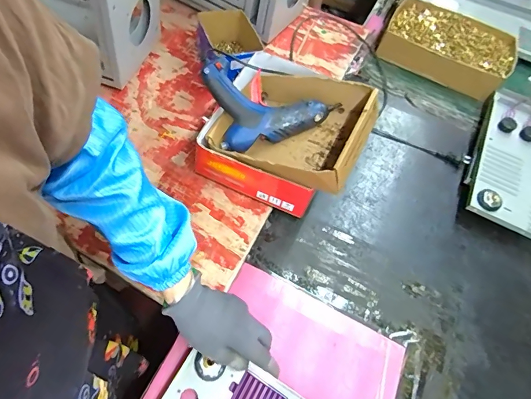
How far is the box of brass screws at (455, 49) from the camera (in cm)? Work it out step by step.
Endpoints: (388, 22), (511, 74)
Actual span ≈ 30.3 cm
Span in the image = √((511 - 388)² + (74 - 22)²) = 134 px
Focal length ≈ 390 px
Depth = focal length × actual span / span in the image = 390 × 30.3 / 134 = 88.2 cm
